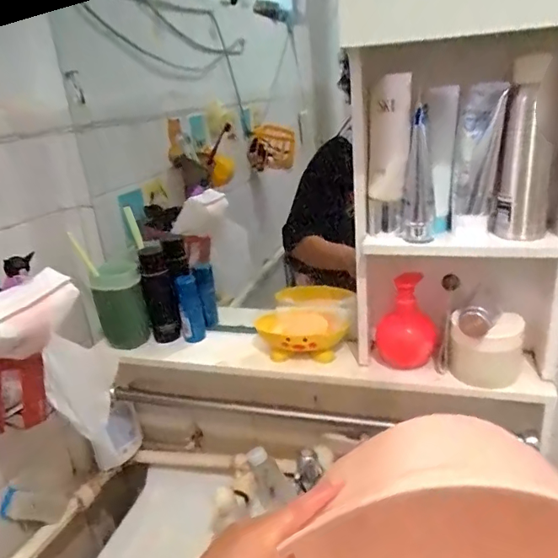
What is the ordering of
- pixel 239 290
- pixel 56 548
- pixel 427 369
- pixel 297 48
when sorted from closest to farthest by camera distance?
1. pixel 427 369
2. pixel 56 548
3. pixel 239 290
4. pixel 297 48

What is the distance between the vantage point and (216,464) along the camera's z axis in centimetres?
81.6

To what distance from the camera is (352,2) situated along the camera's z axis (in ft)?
1.228

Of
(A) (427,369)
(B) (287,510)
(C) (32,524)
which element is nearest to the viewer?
(B) (287,510)

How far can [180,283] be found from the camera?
72.9 cm

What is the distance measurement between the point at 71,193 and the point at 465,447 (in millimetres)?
757

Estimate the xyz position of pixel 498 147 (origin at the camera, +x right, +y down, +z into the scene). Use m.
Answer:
(0.222, -0.133, 0.488)

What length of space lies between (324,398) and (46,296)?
43.6 centimetres

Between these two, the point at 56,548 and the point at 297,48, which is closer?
the point at 56,548

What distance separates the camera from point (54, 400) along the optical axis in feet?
1.802

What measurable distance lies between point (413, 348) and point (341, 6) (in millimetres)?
388

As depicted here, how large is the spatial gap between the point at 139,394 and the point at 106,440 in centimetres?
13.0

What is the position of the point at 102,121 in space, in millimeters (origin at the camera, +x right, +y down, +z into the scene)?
(-322, -287, 880)

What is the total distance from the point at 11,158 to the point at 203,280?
1.048 feet

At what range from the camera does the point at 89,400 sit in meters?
0.552

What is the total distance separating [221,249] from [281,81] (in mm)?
1723

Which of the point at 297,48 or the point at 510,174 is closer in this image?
the point at 510,174

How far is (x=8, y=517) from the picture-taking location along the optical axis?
65.1 cm

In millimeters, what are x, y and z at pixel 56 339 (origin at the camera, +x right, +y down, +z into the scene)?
(-236, 64, 512)

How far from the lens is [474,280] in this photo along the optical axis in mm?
627

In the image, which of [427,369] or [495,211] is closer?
[495,211]

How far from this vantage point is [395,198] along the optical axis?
0.523 meters

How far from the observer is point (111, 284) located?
27.00 inches
